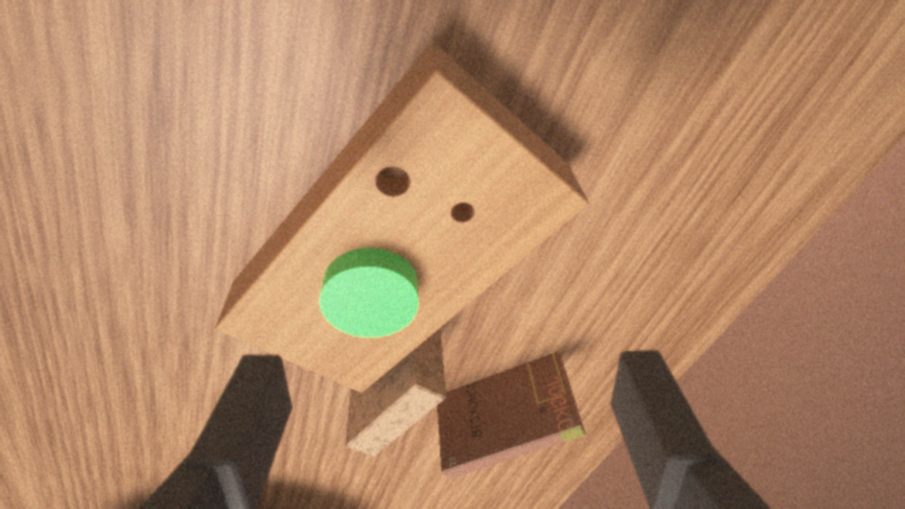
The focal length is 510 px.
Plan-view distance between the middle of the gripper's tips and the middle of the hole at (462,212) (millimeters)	11mm
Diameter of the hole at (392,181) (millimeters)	10mm
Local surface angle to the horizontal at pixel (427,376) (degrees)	90°
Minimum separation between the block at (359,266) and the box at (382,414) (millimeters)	5mm
